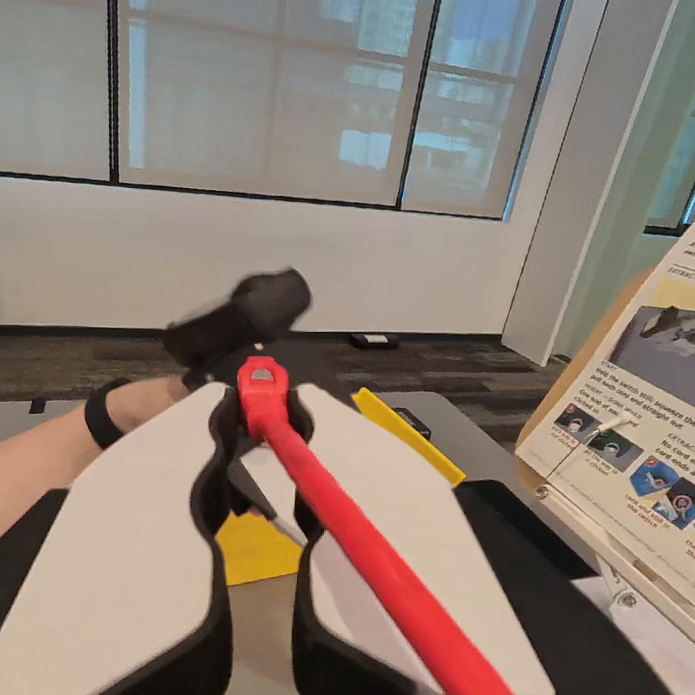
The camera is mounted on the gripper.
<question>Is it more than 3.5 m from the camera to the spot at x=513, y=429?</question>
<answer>no</answer>
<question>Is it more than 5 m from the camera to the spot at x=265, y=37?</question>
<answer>no</answer>
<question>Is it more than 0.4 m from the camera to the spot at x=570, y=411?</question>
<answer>yes</answer>
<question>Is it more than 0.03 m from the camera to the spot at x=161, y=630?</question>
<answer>yes</answer>
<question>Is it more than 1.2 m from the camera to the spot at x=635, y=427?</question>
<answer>no</answer>
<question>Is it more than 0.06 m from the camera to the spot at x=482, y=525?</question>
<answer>yes</answer>
